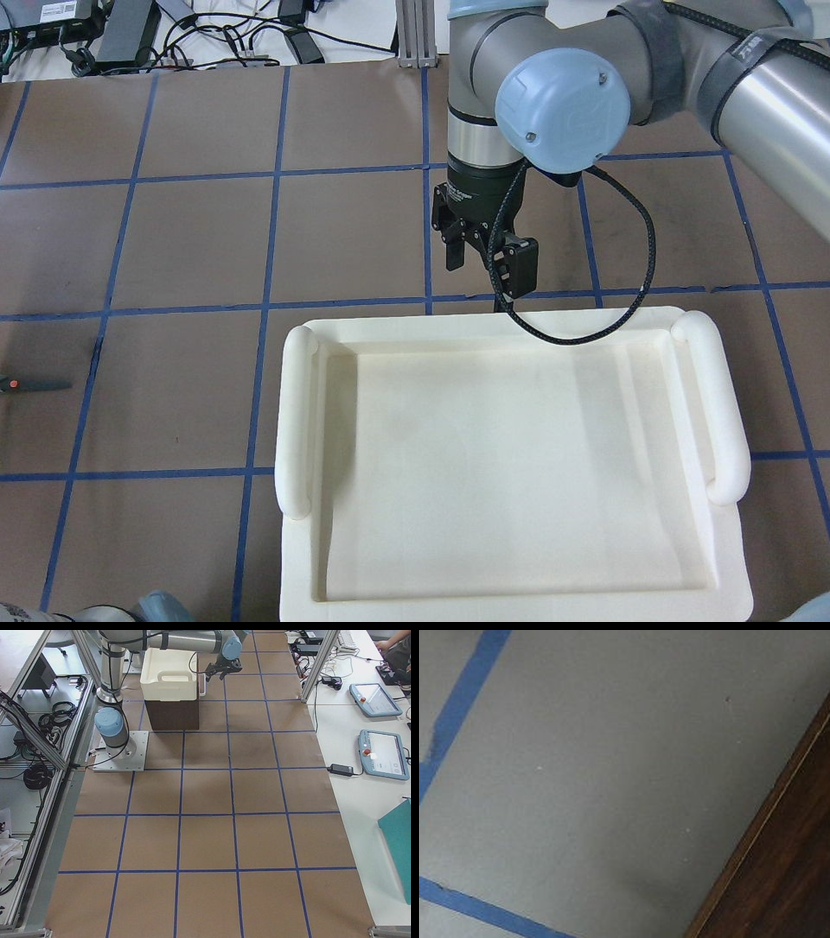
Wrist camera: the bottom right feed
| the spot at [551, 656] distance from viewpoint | 282 mm |
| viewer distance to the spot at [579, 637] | 282 mm |
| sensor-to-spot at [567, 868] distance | 309 mm |
